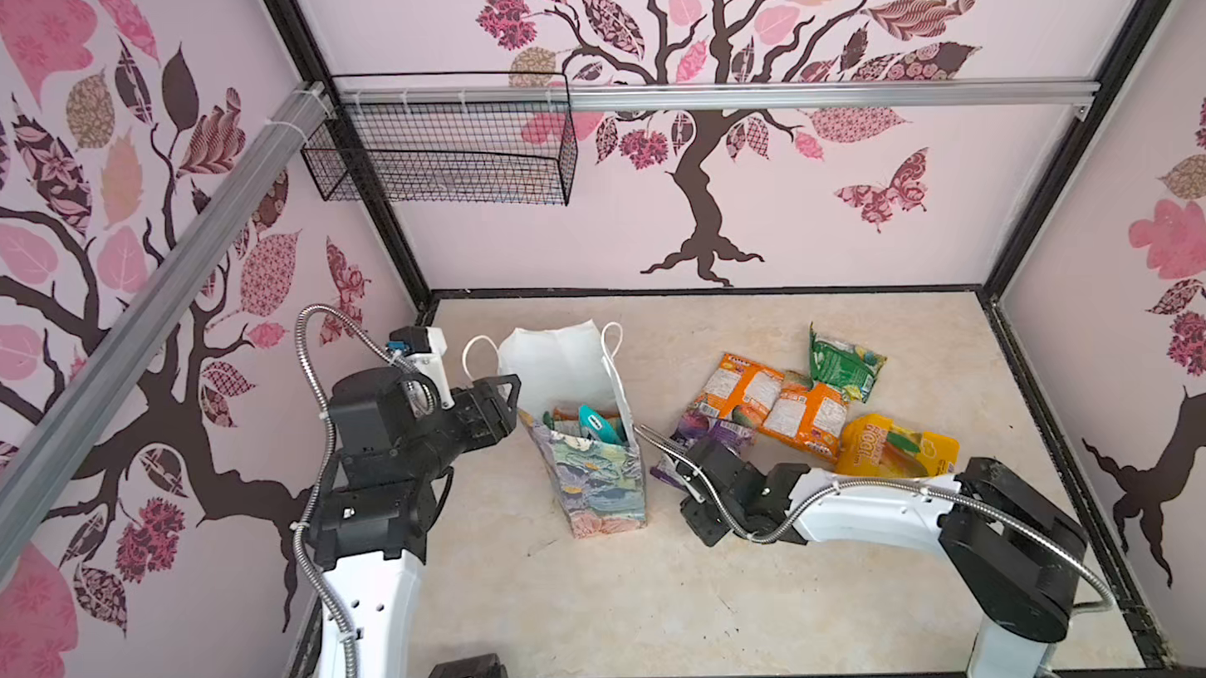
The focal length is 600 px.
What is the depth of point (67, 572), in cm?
54.9
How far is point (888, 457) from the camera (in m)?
0.926
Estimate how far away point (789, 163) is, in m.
1.062
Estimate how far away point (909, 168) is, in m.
1.093
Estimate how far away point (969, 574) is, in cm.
48.3
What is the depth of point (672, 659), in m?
0.806
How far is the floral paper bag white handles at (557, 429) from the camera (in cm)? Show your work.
Physical span ~ 31.5 cm
Edge pixels: (538, 324), (576, 534)
Span in pixels = sqrt((576 - 538)**2 + (534 - 324)**2) = 213 px
Distance from the camera = focal length * physical span / span in pixels = 600 * 31.5 / 213 = 88.7 cm
